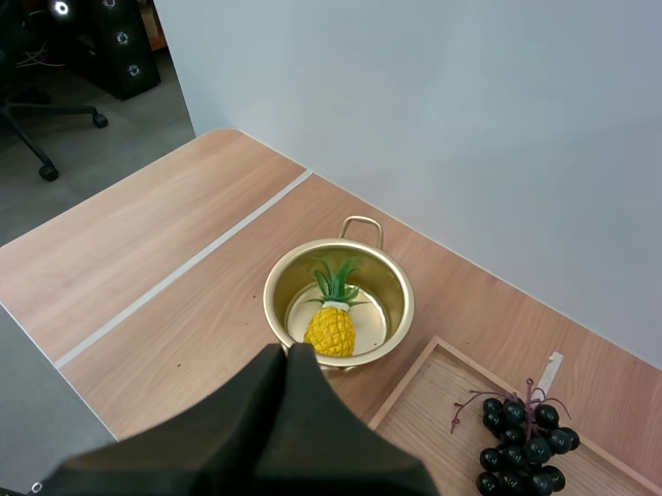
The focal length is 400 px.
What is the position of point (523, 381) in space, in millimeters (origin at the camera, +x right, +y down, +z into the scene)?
(218, 151, 461)

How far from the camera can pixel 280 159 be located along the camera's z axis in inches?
27.45

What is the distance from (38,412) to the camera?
3.626 ft

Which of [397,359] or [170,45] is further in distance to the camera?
[170,45]

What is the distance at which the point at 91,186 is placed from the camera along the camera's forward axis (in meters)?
1.654

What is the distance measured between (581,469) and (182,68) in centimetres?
84.3

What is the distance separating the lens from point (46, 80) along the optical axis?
2158 mm

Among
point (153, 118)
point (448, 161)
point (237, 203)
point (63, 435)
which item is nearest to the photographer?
point (448, 161)

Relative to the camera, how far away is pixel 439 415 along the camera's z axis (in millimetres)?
425

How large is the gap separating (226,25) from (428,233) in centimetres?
43.0

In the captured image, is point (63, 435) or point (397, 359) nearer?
point (397, 359)

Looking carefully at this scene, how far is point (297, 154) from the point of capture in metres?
0.676

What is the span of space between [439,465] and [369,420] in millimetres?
80

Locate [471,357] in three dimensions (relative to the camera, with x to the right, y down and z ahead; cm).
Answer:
(16.2, 12.6, 47.8)

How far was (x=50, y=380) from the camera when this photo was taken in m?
1.158

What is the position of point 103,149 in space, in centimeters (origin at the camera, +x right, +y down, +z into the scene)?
(-105.4, -46.7, 180.7)

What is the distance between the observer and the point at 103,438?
41.85 inches

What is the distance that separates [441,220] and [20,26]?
2240 mm

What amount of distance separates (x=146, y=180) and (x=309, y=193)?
0.268m

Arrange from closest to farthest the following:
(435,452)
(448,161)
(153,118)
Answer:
(435,452) < (448,161) < (153,118)

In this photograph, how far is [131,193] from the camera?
2.065ft

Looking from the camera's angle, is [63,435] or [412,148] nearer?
[412,148]

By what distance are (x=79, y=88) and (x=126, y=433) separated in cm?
232.5
